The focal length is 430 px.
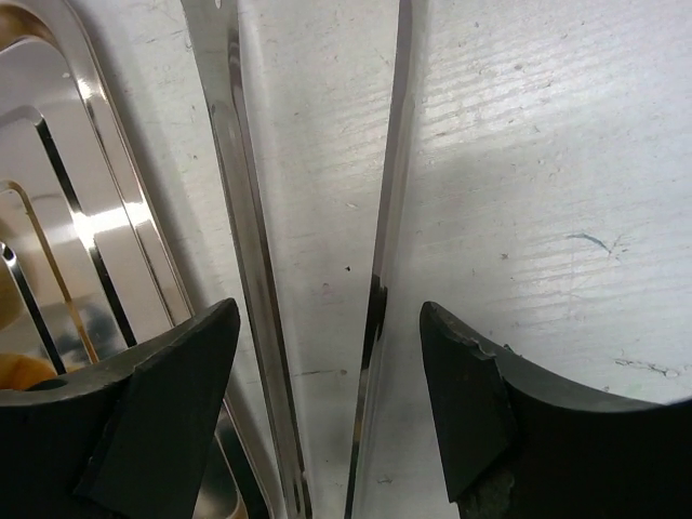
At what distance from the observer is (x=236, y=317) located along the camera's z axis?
15.1 cm

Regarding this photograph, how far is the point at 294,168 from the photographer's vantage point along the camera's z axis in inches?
5.88

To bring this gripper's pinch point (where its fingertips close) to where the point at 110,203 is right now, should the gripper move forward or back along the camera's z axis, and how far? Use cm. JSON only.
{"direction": "forward", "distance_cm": 2.0}

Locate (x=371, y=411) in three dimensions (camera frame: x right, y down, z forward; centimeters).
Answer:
(1.0, 5.6, 16.4)

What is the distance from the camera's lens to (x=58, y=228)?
17.8 cm

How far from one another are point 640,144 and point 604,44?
31 mm

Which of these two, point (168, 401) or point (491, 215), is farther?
point (491, 215)

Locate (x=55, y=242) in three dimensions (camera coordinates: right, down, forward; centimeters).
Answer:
(-12.5, -1.0, 18.0)

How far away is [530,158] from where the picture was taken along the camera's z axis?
0.430 feet

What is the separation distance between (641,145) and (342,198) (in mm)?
93

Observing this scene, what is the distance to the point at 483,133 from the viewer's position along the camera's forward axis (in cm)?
13.3

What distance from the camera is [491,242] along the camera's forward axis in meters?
0.140

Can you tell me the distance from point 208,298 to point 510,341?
115 millimetres

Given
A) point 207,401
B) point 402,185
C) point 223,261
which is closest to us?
point 207,401

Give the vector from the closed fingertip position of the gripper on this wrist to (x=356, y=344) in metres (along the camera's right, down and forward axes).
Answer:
(0.010, 0.013, 0.010)

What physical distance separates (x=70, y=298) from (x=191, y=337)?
4.40 inches

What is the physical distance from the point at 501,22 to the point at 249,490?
201mm

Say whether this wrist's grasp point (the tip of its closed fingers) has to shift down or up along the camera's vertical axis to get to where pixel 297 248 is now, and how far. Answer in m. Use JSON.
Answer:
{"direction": "up", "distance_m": 0.023}

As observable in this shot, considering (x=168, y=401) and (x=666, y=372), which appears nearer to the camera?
(x=168, y=401)

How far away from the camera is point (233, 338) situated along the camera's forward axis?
14.7 cm

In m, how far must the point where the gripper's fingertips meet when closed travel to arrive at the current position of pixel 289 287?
0.020

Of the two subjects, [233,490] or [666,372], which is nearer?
[666,372]

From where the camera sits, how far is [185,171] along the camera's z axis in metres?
0.159

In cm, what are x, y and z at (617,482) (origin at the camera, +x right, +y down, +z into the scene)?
(3.2, 2.6, 4.9)

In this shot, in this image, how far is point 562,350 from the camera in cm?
14.2

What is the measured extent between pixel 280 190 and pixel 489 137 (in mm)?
73

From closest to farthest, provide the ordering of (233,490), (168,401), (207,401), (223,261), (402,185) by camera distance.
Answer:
(168,401), (207,401), (402,185), (223,261), (233,490)
